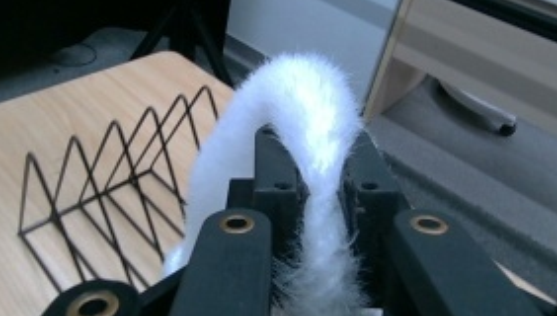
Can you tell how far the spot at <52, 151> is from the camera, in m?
0.531 meters
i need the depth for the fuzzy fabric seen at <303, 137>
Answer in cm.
10.1 centimeters
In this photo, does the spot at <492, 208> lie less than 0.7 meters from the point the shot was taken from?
No
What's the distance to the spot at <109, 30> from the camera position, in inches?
78.6 inches
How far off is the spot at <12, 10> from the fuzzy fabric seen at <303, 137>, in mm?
1655 millimeters
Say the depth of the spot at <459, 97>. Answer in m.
1.833 meters
